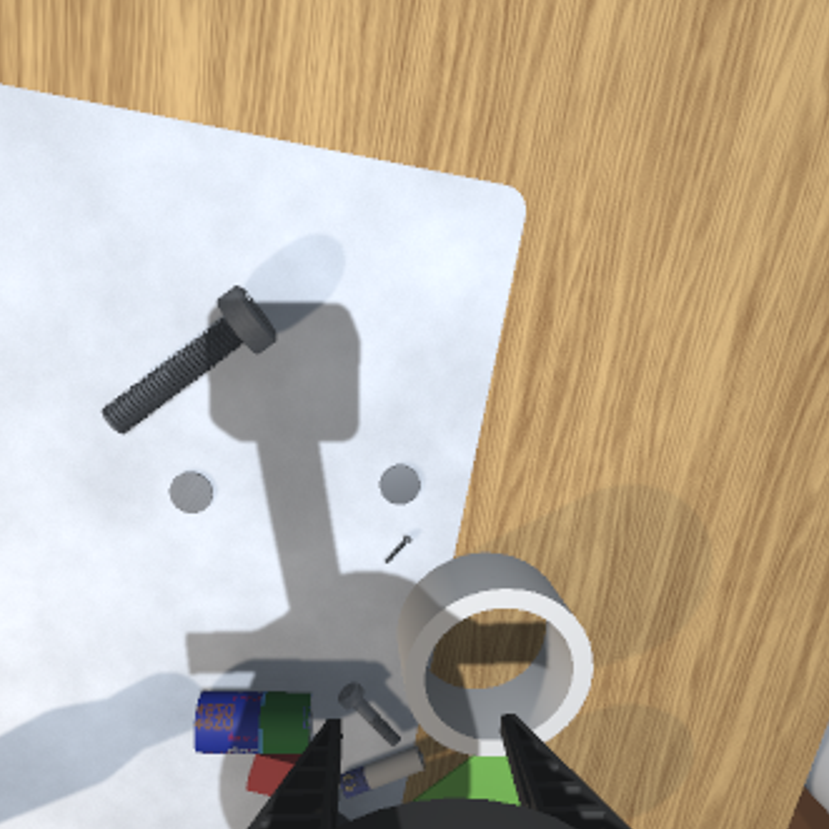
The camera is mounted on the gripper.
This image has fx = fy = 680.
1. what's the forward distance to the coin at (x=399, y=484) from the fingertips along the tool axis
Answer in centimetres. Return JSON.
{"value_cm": 20.3}
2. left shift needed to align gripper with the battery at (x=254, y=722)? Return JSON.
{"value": true}
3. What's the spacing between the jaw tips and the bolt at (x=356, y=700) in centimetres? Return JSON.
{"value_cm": 22.4}
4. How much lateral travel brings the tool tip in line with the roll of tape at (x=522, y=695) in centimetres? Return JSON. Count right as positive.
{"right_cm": 7.2}
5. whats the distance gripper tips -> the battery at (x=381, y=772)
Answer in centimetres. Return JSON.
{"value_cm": 25.4}
